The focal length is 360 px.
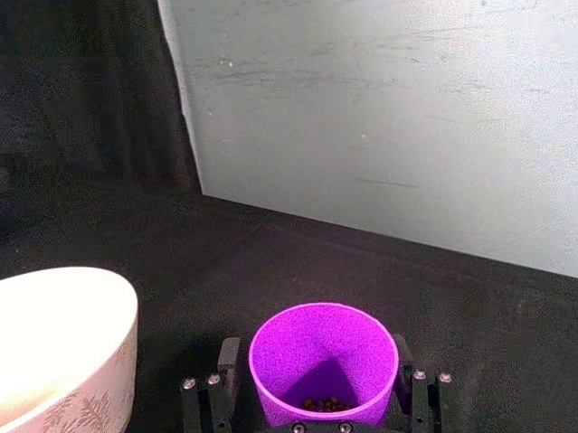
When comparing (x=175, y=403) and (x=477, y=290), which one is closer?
(x=175, y=403)

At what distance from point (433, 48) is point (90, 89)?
2.178 ft

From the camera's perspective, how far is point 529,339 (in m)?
0.278

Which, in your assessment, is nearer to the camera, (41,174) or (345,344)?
(345,344)

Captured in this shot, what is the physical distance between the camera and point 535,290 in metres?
0.316

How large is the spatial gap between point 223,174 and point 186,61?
282 mm

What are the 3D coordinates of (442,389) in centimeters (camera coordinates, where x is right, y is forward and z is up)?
(5.4, 12.5, -6.1)

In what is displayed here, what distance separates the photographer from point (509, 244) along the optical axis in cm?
63.1

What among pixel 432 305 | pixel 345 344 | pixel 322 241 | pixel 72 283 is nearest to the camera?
pixel 345 344

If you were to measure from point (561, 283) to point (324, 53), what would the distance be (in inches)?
20.68

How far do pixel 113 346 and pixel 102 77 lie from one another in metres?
0.740

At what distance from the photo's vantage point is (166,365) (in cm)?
29.5

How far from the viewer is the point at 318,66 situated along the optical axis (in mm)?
670

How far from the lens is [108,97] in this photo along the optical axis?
75.4 centimetres

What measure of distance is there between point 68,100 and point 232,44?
0.354m

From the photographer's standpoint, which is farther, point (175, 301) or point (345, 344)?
point (175, 301)

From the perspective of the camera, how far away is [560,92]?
0.503 m

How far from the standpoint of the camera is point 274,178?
2.777 feet

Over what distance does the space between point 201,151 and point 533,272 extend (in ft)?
2.603

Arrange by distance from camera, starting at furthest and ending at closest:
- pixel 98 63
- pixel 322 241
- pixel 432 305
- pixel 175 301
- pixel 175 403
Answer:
1. pixel 98 63
2. pixel 322 241
3. pixel 175 301
4. pixel 432 305
5. pixel 175 403

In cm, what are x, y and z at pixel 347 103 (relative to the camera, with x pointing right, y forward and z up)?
(11.1, 67.3, 21.4)

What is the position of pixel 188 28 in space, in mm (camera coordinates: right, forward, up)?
(-223, 785, 418)

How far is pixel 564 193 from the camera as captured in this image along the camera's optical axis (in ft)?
1.814
